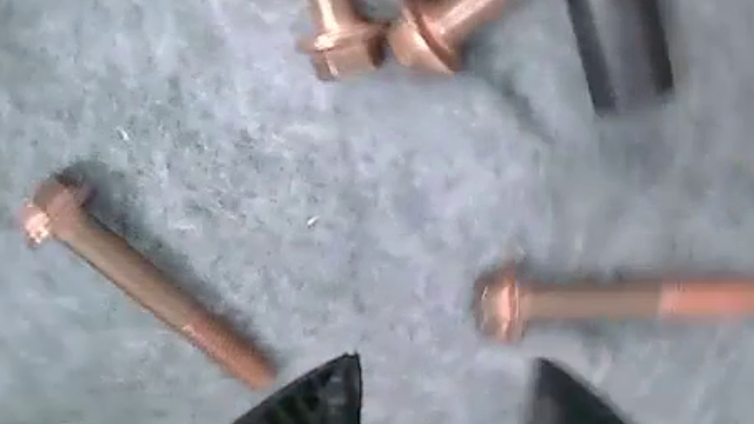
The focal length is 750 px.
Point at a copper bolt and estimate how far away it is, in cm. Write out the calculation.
Position in the image: (56, 214)
Opposite edges: (32, 198), (233, 331)
Size in the image = sqrt((233 - 32)**2 + (331 - 198)**2) = 241 px
Actual size ~ 6.0 cm
Distance from the camera = focal length * actual size / size in the image = 750 * 6.0 / 241 = 18.7 cm
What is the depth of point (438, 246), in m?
0.197
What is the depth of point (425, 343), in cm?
20.9
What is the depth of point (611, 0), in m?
0.165
